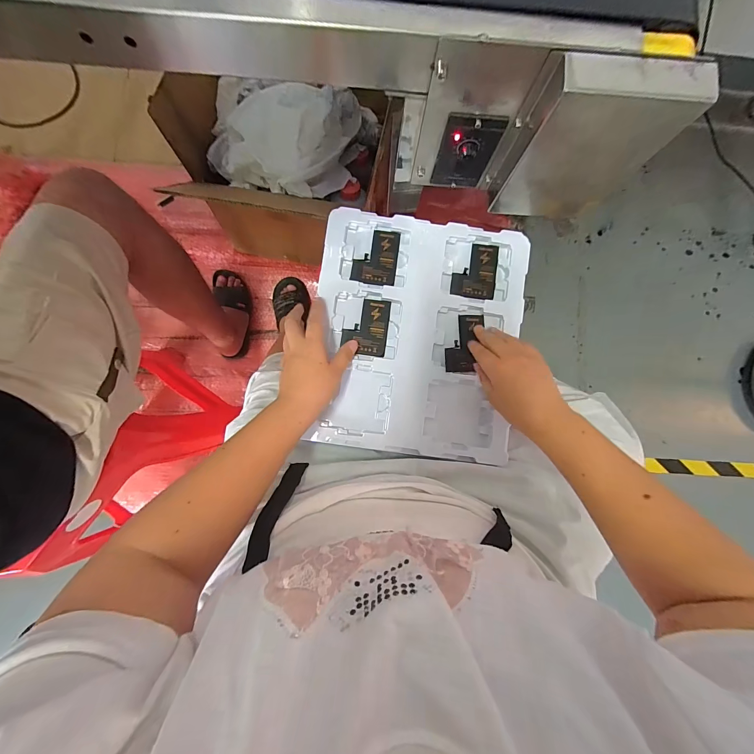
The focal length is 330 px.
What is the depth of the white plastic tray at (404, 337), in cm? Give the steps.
Endpoints: (428, 220), (401, 455)
Actual size ≈ 31.8 cm
Size in the image = √((428 − 401)² + (455 − 220)²) = 237 px
Distance = focal length × actual size ÷ size in the image = 330 × 31.8 ÷ 237 = 44.3 cm
